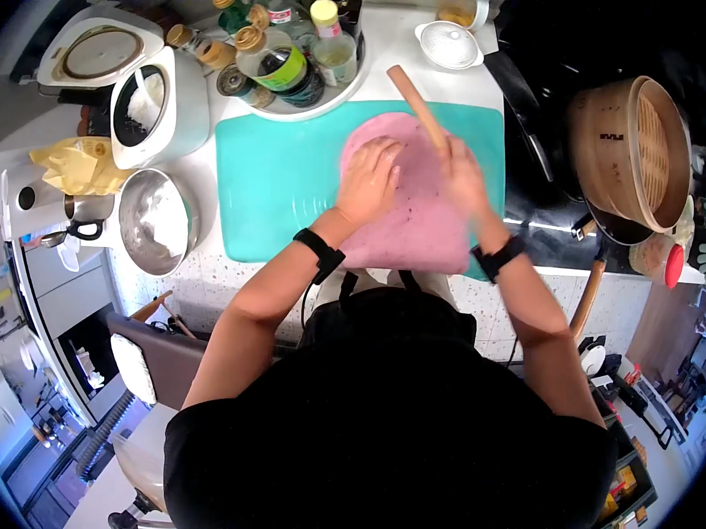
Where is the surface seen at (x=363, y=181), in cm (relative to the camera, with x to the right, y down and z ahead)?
(1.6, -12.0, 38.0)

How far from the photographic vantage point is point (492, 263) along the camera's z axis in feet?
1.17

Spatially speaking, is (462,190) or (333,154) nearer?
(462,190)

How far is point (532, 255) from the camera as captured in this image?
512mm

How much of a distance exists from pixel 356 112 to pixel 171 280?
1.73 meters

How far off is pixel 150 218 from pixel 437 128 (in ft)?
2.31

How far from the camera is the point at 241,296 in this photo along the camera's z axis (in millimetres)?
328

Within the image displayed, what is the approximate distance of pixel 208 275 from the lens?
1540mm

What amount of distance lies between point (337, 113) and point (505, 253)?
39.1 cm

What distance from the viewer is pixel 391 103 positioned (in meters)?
0.45

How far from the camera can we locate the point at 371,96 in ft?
1.46

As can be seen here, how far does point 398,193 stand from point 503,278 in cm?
25.9

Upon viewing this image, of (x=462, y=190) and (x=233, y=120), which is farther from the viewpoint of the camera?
(x=233, y=120)

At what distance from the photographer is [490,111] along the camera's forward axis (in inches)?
17.30

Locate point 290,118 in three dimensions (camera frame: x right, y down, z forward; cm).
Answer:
(-12.1, -29.0, 47.1)

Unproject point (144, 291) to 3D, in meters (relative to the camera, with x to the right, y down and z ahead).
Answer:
(-1.646, 0.214, 1.673)

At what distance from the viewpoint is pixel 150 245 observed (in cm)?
54.3

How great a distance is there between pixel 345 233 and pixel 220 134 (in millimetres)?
373

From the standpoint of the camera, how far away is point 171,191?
553 mm

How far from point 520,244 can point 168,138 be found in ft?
1.99
